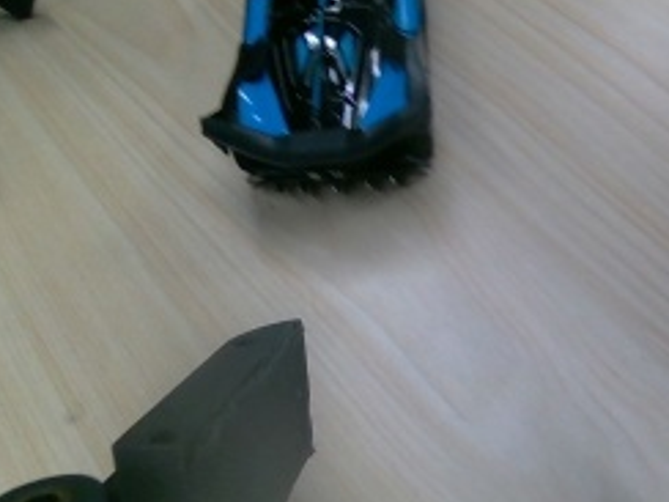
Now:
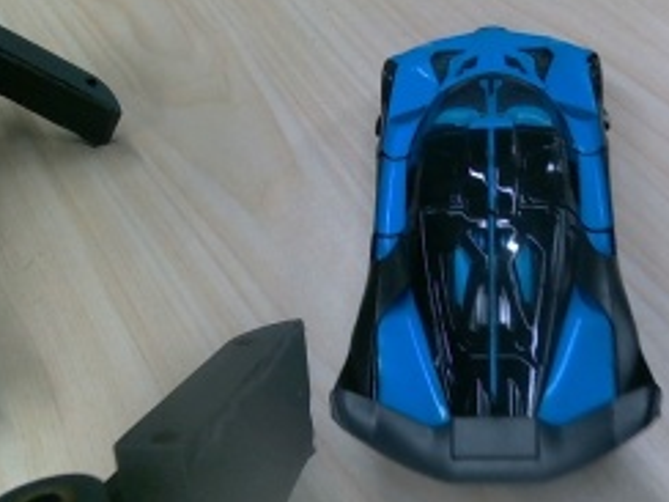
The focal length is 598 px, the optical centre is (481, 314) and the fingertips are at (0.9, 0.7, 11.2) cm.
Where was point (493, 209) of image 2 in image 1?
[324, 8]
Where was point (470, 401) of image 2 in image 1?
[304, 124]
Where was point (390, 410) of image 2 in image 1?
[246, 128]
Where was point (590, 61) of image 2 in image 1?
out of view
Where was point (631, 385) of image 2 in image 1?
[416, 100]
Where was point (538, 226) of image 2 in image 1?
[357, 16]
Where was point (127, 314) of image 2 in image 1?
[54, 131]
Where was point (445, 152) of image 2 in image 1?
out of view
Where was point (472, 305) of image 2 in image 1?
[307, 70]
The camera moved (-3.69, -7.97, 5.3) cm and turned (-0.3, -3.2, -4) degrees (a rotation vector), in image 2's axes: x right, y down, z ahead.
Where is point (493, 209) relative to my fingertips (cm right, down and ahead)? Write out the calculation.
Same point in image 1: (324, 8)
Lens distortion: small
Corrected for the turn = (324, 8) rotated by (0.3, 3.2, 4) degrees = (380, -1)
Disparity in y = -1 - 209 = -210 px
Pixels from centre = -1 - 314 = -315 px
Depth = (focal length * move down - pixels from centre * move ahead) / disparity = (598 * (-7.97) - (-315) * 5.3) / (-210) = (-4766.06 - (-1669.5)) / (-210) = -3096.56 / (-210) = 14.7 cm
Right of the camera = (x - centre x) * depth / focal length = (493 - 481) * 14.7 / 598 = 0.3 cm
Down from the camera = (y - centre y) * depth / focal length = (209 - 314) * 14.7 / 598 = -2.6 cm
Offset = (right, down, depth) - fingertips = (0.3, -2.6, 14.7) - (0.9, 0.7, 11.2) = (-0.6, -3.3, 3.5) cm
Is that point where the fingertips would close? no
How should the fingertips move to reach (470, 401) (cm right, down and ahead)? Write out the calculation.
Same point in image 1: (304, 124)
Lens distortion: small
Corrected for the turn = (304, 124) rotated by (0.3, 3.2, 4) degrees = (353, 113)
Disparity in y = 113 - 401 = -288 px
Pixels from centre = 113 - 314 = -201 px
Depth = (focal length * move down - pixels from centre * move ahead) / disparity = (598 * (-7.97) - (-201) * 5.3) / (-288) = (-4766.06 - (-1065.3)) / (-288) = -3700.76 / (-288) = 12.8 cm
Right of the camera = (x - centre x) * depth / focal length = (470 - 481) * 12.8 / 598 = -0.2 cm
Down from the camera = (y - centre y) * depth / focal length = (401 - 314) * 12.8 / 598 = 1.9 cm
Offset = (right, down, depth) - fingertips = (-0.2, 1.9, 12.8) - (0.9, 0.7, 11.2) = (-1.1, 1.2, 1.6) cm
Is that point where the fingertips would close? maybe
